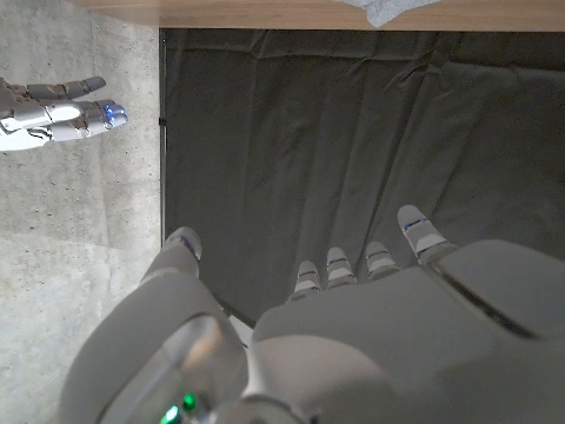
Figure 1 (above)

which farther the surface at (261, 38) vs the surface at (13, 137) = The surface at (261, 38).
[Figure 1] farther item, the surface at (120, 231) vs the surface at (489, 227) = The surface at (120, 231).
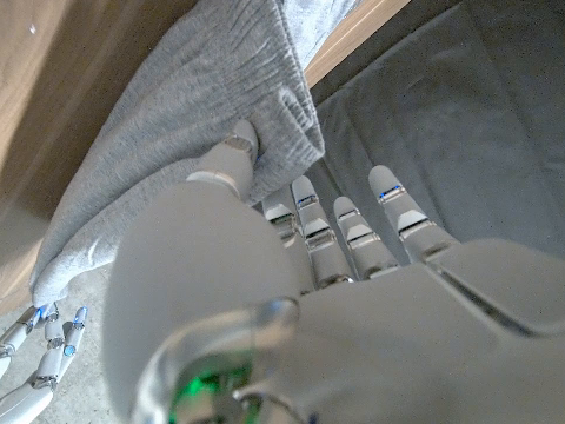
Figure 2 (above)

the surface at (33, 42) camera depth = 15 cm.
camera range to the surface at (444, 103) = 66 cm.
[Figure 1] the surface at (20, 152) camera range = 70 cm.
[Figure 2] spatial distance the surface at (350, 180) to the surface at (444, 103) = 26 cm.
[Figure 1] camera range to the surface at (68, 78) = 76 cm.
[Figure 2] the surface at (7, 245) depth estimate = 34 cm.
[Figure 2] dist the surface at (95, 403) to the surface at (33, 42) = 101 cm.
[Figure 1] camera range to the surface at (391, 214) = 61 cm.
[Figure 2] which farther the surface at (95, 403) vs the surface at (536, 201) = The surface at (95, 403).
